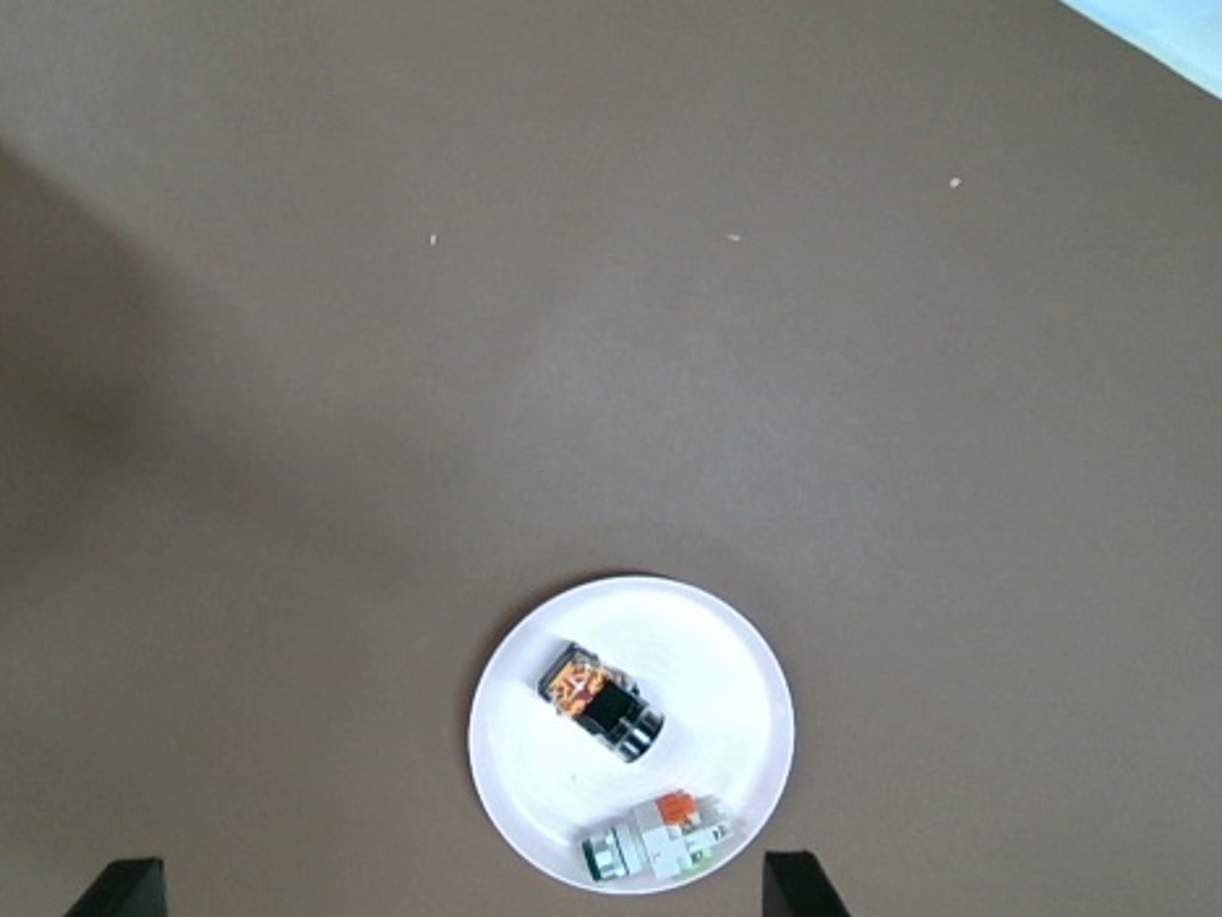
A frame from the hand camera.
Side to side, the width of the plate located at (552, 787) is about 18.4 cm.
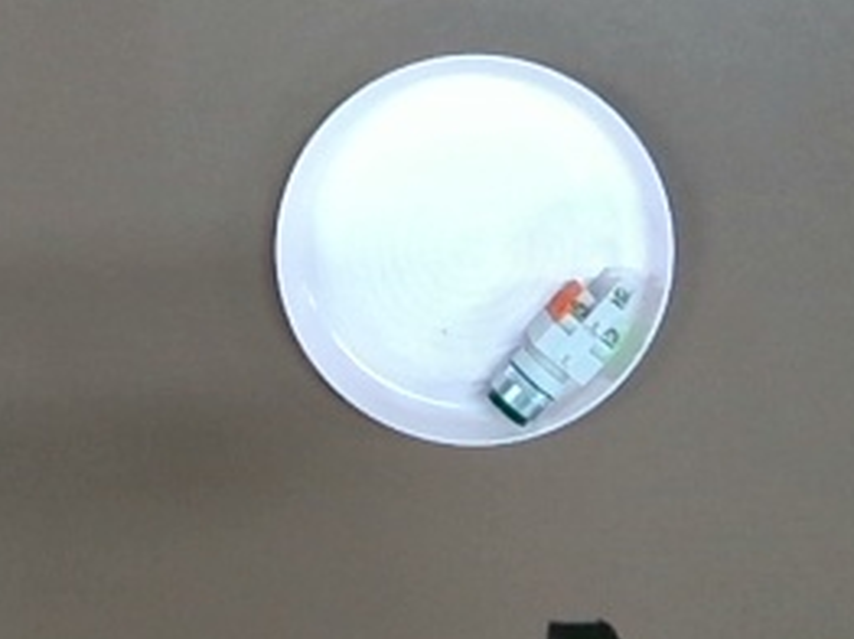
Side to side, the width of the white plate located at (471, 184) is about 18.4 cm.
